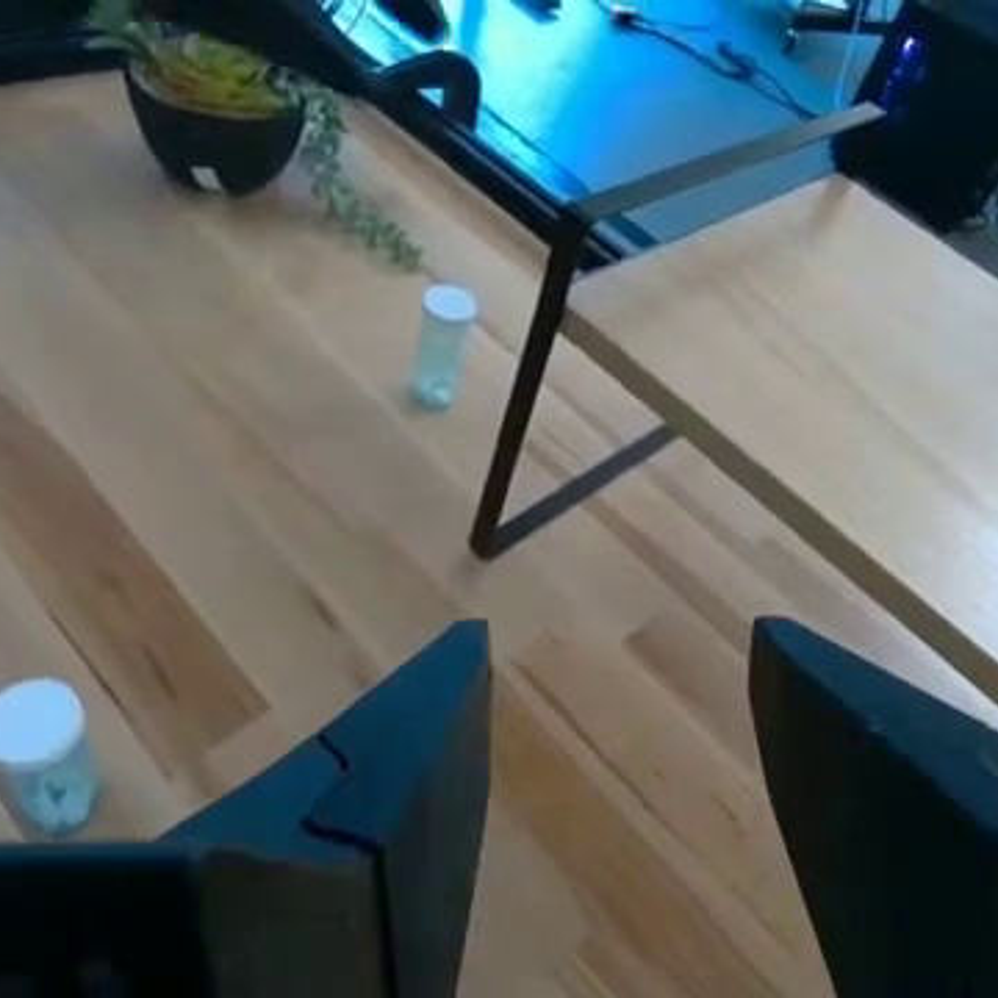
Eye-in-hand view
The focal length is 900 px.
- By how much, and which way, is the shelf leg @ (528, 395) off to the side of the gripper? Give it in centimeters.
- For the shelf leg @ (528, 395): 1.9cm to the left.
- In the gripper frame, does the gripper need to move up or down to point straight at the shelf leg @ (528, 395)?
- In the gripper's own frame, pointing straight at the shelf leg @ (528, 395) requires the gripper to move down.
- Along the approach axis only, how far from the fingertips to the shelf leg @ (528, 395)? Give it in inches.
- About 9.2in, forward only.
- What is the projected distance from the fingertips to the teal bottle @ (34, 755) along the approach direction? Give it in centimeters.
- I'd say 11.6cm.
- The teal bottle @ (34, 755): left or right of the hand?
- Left, no doubt.
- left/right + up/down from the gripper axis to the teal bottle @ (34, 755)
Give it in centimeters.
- The in-plane displacement from the gripper axis to the teal bottle @ (34, 755) amounts to 15.7cm to the left and 10.1cm down.
